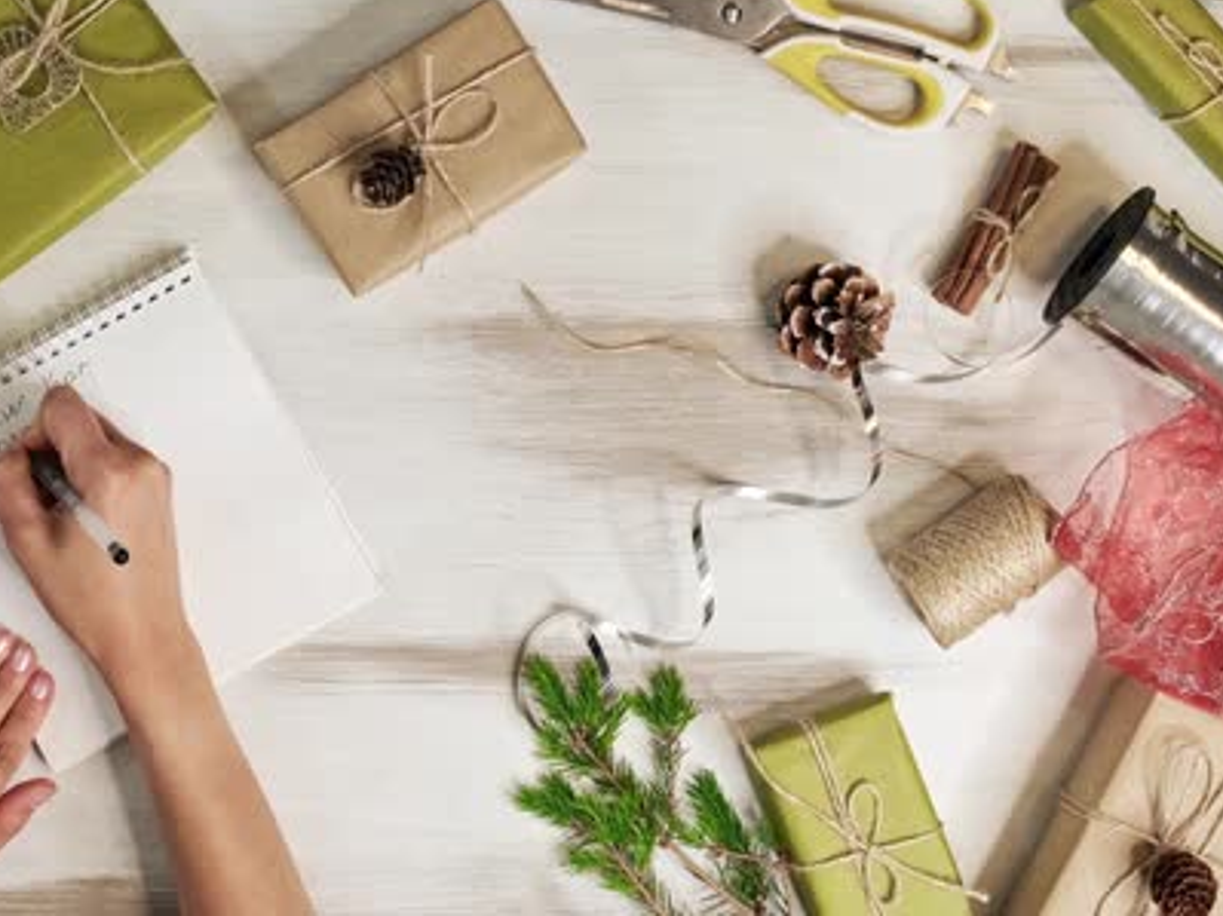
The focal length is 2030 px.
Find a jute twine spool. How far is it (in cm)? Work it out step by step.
Position in the image: (979, 559)
Edge pixels: (918, 611), (1046, 503)
Apparent size = √((1046 − 918)² + (611 − 503)²) = 167 px
True size ≈ 8.2 cm
Distance from the camera = focal length × true size ÷ apparent size = 2030 × 8.2 ÷ 167 = 99.7 cm
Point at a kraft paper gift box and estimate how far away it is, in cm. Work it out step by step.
Position in the image: (452, 133)
Edge pixels: (304, 222), (547, 75)
Apparent size = √((547 − 304)² + (222 − 75)²) = 284 px
True size ≈ 13.5 cm
Distance from the camera = focal length × true size ÷ apparent size = 2030 × 13.5 ÷ 284 = 96.5 cm
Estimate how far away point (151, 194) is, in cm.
100.0
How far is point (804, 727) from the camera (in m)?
1.00
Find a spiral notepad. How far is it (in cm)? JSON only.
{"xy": [206, 445], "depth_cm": 100.6}
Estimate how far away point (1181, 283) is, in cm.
96.5
